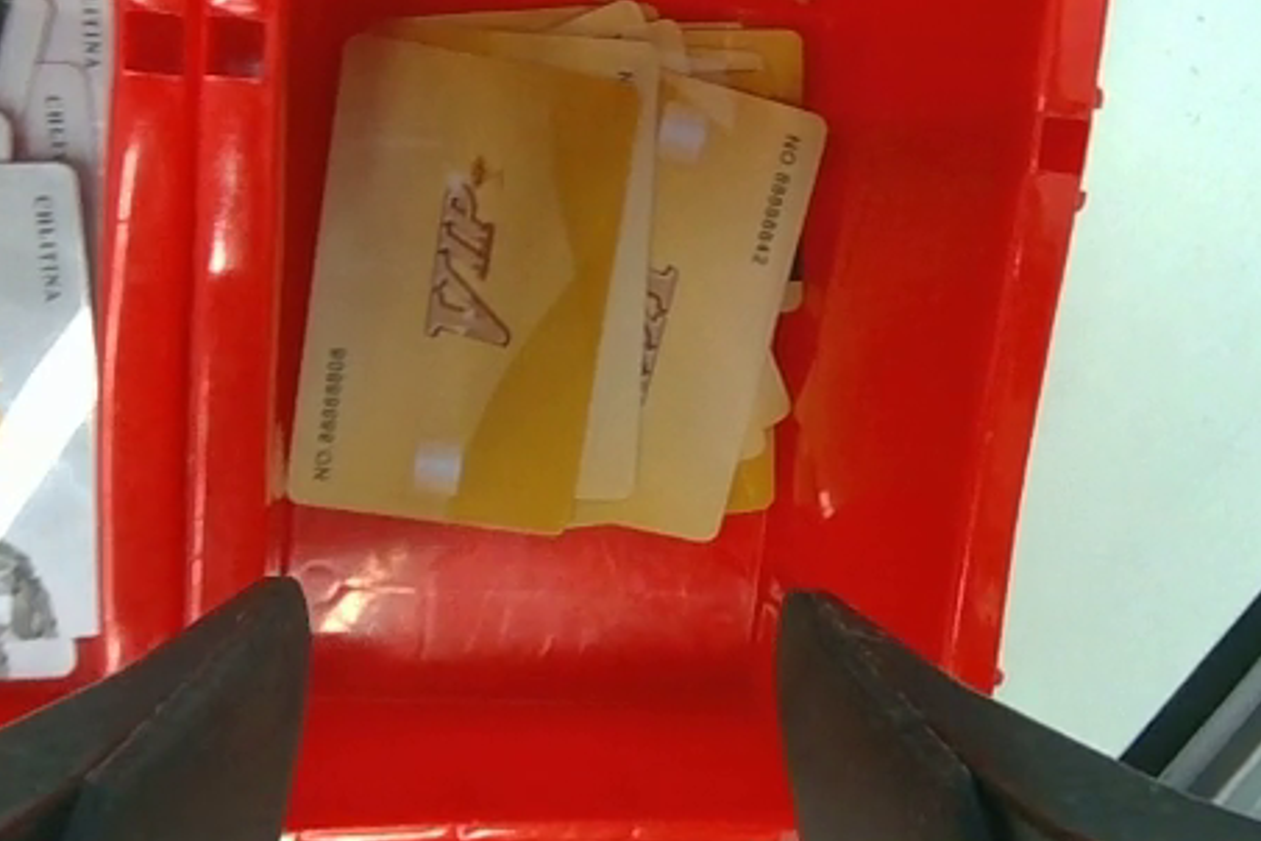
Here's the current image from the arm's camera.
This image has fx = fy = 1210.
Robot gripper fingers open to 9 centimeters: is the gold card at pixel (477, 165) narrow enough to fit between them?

Yes

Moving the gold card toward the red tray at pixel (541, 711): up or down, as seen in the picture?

Down

